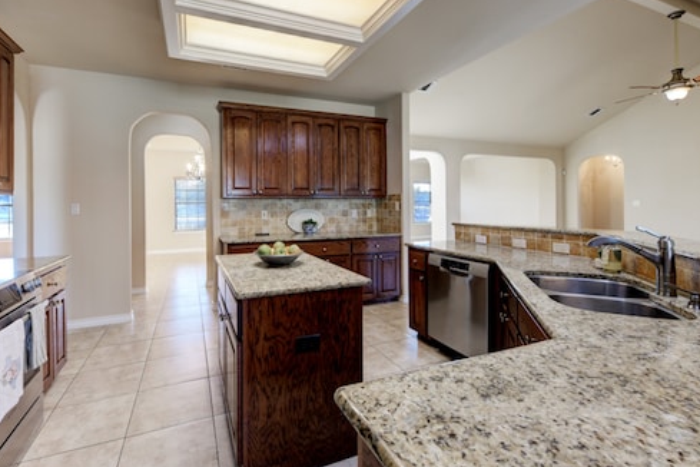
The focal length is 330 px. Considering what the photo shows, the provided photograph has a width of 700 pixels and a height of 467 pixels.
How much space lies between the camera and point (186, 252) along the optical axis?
26.5ft

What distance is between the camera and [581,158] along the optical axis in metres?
8.19

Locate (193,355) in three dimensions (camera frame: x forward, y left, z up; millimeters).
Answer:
(2786, 1338, -1024)

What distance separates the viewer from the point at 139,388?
2265 mm

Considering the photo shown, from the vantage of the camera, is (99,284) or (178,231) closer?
(99,284)

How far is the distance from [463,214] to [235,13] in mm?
8923

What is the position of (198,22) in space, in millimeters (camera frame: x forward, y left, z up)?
(2260, 1144, 1584)

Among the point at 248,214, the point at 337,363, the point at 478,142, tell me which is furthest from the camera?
the point at 478,142

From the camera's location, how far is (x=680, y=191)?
643 centimetres

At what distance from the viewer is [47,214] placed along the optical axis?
2.96m

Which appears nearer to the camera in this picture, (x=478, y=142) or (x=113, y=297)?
(x=113, y=297)

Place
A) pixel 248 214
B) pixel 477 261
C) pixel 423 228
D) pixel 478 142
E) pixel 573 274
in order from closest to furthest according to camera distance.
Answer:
1. pixel 573 274
2. pixel 477 261
3. pixel 248 214
4. pixel 478 142
5. pixel 423 228

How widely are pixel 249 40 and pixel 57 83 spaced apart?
210 cm

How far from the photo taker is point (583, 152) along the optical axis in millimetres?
8114

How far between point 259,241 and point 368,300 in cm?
154

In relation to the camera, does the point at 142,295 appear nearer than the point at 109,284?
No

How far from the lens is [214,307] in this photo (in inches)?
159

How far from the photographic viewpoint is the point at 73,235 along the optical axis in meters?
3.10

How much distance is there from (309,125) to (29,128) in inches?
113

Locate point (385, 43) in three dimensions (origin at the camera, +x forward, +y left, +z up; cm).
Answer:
(285, -30, 168)

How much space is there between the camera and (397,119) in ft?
14.3

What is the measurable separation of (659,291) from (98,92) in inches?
177

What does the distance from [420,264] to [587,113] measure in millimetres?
6437
